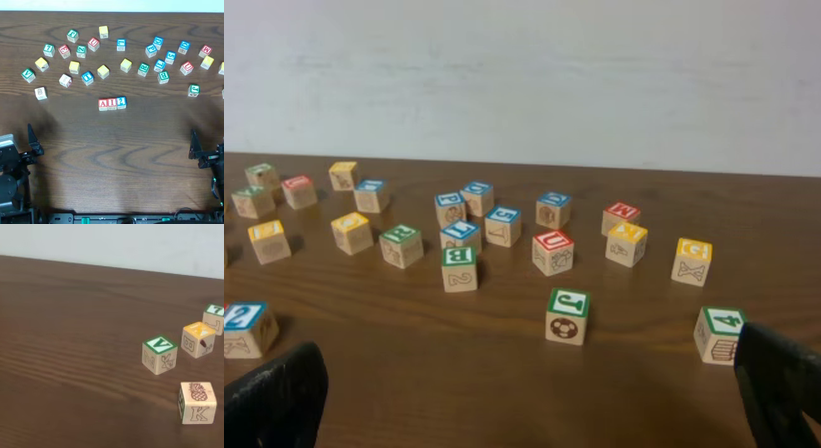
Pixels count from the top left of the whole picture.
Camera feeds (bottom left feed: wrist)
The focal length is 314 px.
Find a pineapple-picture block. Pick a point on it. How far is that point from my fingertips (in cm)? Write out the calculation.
Where the fingertips would meet: pixel (122, 431), depth ~ 9.5 cm
Pineapple-picture block: pixel (196, 402), depth ~ 28.8 cm
Ahead = object depth - fingertip depth = 28.8 - 9.5 = 19.3 cm
Right of the fingertips ~ 6.7 cm
Down from the fingertips ~ 4.2 cm
Straight-line distance = sqrt(ahead**2 + right**2 + down**2) = sqrt(19.3**2 + 6.7**2 + 4.2**2) = 20.9 cm
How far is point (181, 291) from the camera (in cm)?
55.2
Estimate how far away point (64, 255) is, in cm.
66.9
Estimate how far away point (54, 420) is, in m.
0.307
